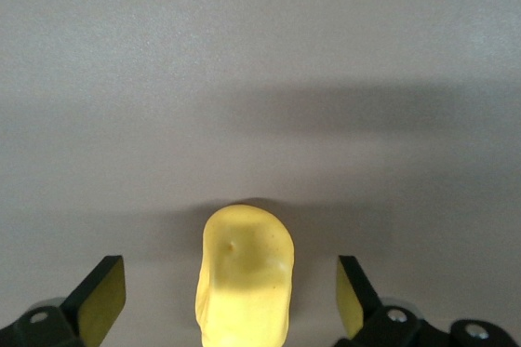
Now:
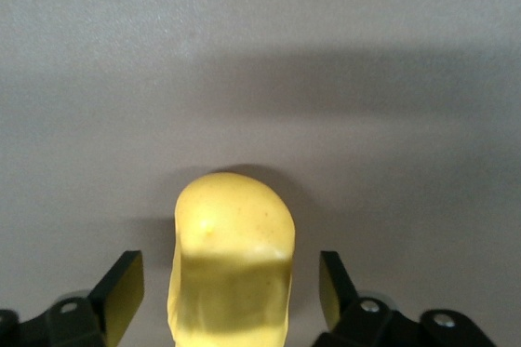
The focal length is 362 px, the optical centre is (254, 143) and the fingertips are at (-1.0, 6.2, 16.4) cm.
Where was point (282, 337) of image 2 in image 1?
[284, 331]
